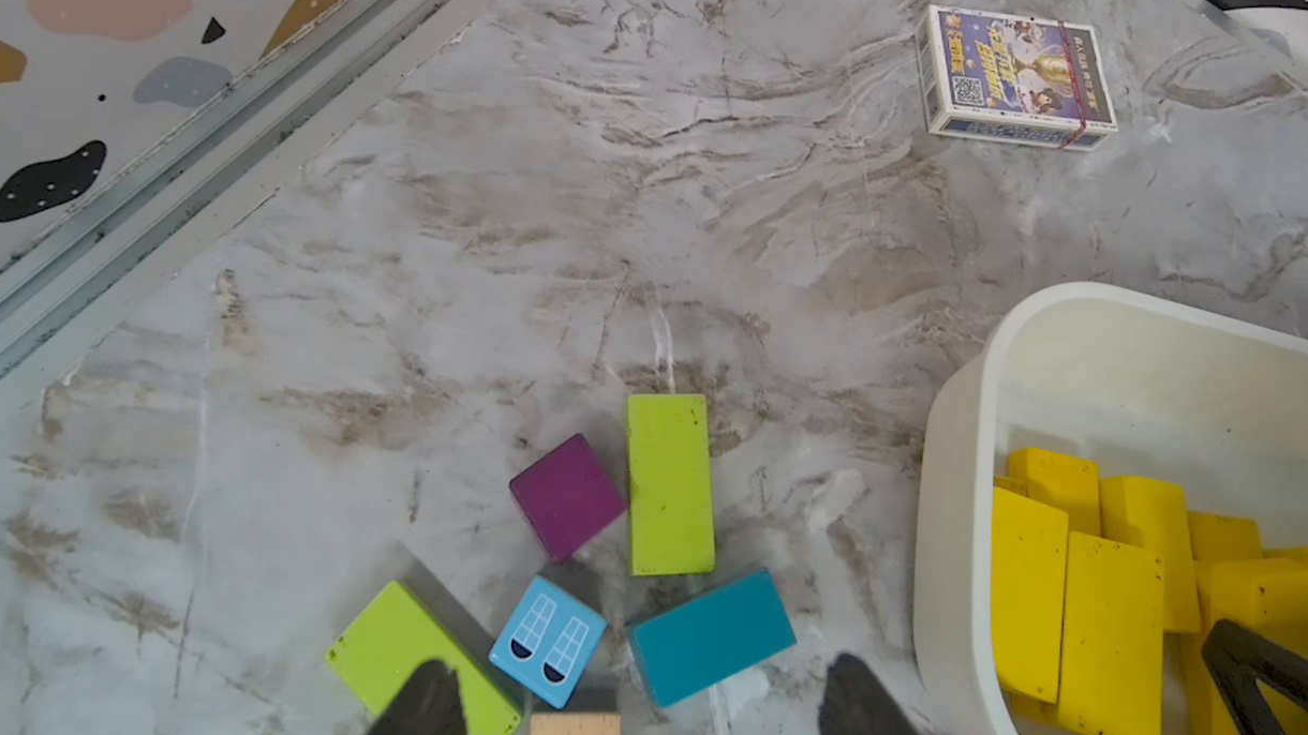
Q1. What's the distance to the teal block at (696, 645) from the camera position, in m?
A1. 0.230

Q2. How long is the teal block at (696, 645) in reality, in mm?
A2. 49

